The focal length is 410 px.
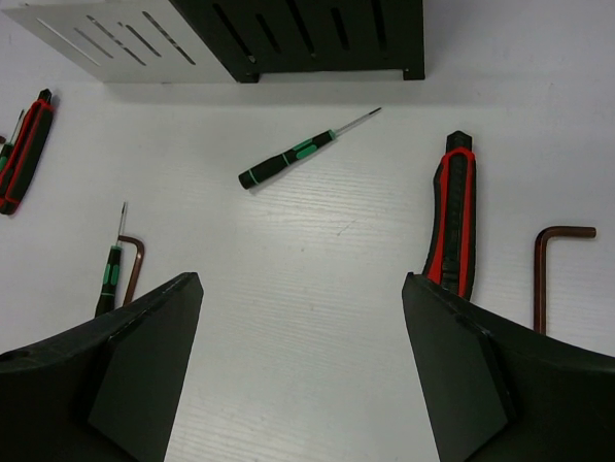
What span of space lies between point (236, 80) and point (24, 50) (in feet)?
1.145

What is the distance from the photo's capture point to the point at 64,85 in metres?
0.501

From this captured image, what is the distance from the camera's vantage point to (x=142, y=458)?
9.7 centimetres

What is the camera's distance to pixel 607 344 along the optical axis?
0.934ft

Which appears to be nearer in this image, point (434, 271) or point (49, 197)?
point (434, 271)

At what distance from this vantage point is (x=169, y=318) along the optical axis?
0.116 meters

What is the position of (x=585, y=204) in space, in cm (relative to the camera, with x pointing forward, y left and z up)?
(30.7, -21.0, 2.0)

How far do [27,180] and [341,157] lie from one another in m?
0.384

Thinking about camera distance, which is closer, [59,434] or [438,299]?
[59,434]

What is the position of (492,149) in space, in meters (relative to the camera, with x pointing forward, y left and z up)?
(0.335, -0.153, 0.068)

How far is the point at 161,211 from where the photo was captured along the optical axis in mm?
416

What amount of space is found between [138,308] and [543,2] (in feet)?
1.349

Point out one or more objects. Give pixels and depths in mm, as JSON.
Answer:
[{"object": "green screwdriver", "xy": [287, 163], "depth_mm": 377}, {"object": "hex key", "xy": [540, 272], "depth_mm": 301}]

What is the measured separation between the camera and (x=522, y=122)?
0.333m

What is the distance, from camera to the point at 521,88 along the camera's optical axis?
1.111ft

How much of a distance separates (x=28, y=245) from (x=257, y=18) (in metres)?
0.368

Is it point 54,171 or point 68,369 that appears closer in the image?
point 68,369

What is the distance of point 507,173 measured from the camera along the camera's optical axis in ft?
1.074
